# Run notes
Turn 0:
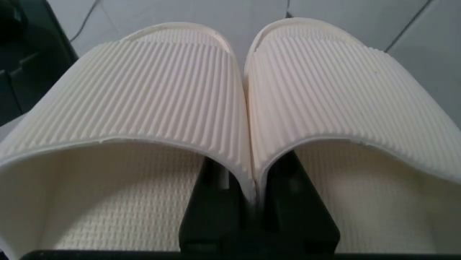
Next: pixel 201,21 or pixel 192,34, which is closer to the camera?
Pixel 192,34 is in front.
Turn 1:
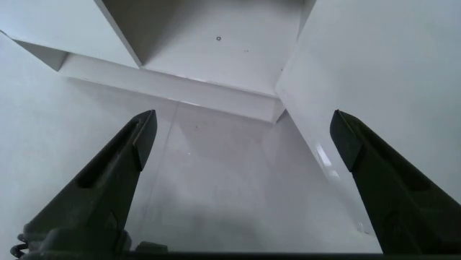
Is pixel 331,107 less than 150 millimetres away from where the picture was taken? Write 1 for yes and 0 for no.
0
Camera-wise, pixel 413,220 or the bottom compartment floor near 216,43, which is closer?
Going with pixel 413,220.
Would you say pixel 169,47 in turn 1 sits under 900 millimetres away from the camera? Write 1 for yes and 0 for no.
1
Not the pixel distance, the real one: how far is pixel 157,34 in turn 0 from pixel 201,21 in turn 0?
It's about 720 millimetres.
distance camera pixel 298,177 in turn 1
That's 525 millimetres.
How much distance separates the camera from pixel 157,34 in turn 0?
It's about 156 millimetres away.
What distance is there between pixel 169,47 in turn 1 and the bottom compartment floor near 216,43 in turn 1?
~86 millimetres
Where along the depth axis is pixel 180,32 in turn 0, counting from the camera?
I'd estimate 160 millimetres.
